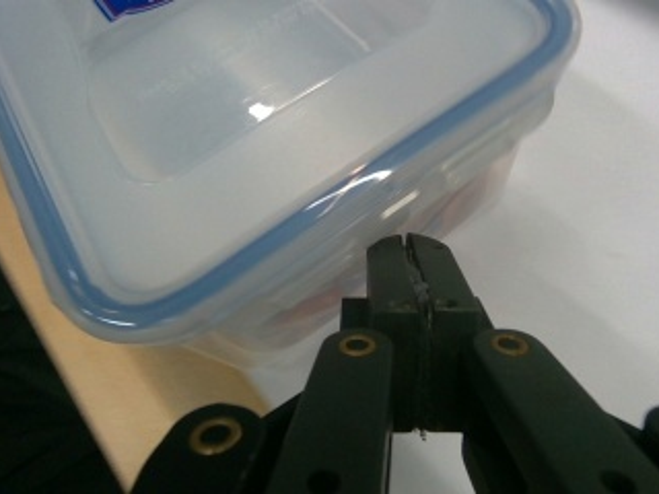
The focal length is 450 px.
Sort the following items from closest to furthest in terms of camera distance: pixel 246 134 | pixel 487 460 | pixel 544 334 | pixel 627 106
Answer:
pixel 487 460, pixel 544 334, pixel 627 106, pixel 246 134

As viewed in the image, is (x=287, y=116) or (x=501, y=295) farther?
(x=287, y=116)

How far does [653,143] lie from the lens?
5.78 inches

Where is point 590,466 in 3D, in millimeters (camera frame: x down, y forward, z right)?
(24, 46, 28)

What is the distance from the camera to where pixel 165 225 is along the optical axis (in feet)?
0.585

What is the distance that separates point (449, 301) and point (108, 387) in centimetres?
12.9

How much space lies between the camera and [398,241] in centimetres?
11.0

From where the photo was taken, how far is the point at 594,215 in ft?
0.466

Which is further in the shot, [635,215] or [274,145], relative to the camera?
[274,145]

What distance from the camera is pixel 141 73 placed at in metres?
0.213

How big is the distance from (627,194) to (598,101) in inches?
1.56

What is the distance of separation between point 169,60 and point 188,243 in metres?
0.098

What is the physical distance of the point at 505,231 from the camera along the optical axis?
0.482 feet

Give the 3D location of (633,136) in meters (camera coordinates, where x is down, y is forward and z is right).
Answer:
(-0.039, 0.150, 0.108)

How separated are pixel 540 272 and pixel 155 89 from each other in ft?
0.590

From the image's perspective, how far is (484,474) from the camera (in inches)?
2.58

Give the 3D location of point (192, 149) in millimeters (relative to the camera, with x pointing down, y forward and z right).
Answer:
(-41, 191, -57)

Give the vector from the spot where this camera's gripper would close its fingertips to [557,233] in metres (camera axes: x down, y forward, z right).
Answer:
(-0.011, 0.031, 0.057)

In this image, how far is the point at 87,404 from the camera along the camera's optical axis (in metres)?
0.156

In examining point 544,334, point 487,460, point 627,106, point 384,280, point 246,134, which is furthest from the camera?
point 246,134

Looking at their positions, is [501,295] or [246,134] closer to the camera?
[501,295]

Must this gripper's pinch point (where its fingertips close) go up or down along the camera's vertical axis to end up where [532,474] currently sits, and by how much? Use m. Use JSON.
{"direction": "down", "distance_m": 0.020}

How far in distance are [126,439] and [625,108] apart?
204mm

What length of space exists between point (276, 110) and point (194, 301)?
0.127m

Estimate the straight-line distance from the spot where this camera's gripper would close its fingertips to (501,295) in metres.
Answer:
0.047

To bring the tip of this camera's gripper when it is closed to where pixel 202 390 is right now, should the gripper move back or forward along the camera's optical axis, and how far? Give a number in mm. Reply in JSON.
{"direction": "forward", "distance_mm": 34}

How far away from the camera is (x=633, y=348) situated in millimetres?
124
